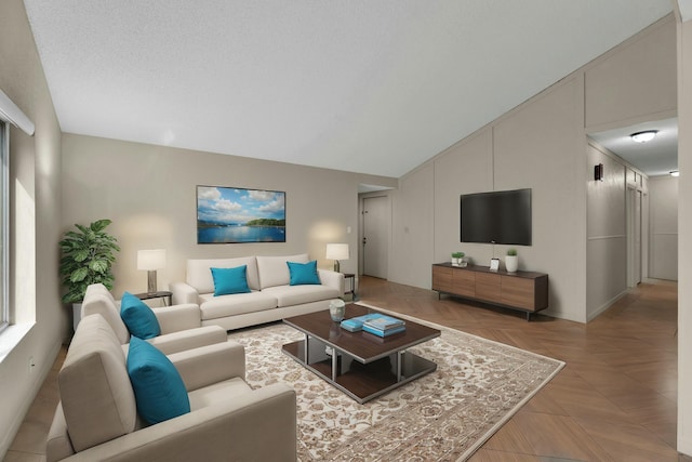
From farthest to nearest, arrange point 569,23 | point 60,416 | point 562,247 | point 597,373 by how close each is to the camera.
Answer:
1. point 562,247
2. point 569,23
3. point 597,373
4. point 60,416

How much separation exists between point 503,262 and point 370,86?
340 cm

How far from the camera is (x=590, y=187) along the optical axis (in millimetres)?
4367

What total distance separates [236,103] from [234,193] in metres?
1.54

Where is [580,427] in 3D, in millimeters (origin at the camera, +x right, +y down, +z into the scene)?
(1500, 1261, 2088)

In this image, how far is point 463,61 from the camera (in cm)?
376

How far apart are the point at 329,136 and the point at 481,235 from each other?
2970 mm

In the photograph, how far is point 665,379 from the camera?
275cm

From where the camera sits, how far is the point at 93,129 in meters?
3.74

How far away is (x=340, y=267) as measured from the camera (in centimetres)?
604

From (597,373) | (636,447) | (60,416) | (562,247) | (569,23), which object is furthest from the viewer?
(562,247)

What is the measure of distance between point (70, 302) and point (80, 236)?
72cm

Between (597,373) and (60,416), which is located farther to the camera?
(597,373)

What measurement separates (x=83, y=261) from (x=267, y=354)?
2316 mm

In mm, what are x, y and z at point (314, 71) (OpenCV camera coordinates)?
(-332, -1655, 3393)

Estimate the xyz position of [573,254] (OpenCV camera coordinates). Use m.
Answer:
(3.07, 0.32, 4.39)

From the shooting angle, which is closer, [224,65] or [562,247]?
[224,65]

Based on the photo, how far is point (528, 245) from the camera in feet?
16.0

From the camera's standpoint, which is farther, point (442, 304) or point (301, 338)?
point (442, 304)

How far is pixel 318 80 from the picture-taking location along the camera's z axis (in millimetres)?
3541

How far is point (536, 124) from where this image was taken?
4.71 m

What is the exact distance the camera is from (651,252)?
758cm

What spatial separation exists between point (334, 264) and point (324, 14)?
4057 mm
